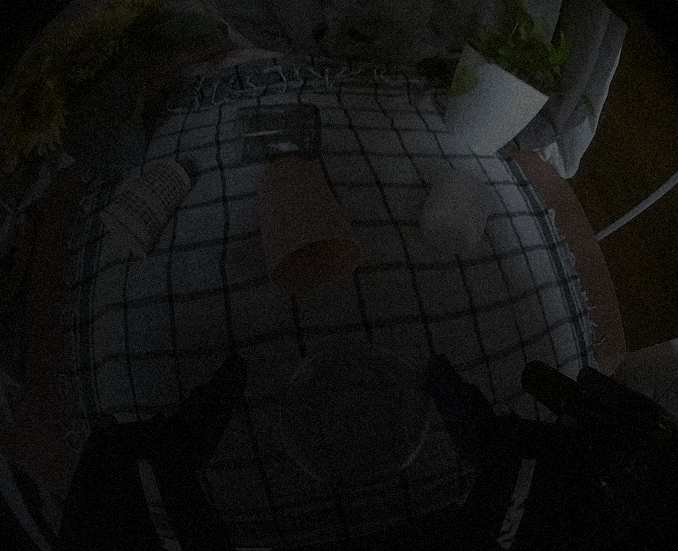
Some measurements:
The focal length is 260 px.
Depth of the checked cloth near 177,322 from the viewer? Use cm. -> 21.2 cm
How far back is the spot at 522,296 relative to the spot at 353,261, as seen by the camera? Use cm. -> 4.3 cm
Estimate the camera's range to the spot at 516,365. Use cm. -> 22.9 cm
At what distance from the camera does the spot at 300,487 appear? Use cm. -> 17.9 cm
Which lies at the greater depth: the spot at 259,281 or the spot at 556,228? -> the spot at 556,228
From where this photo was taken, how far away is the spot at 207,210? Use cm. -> 25.1 cm
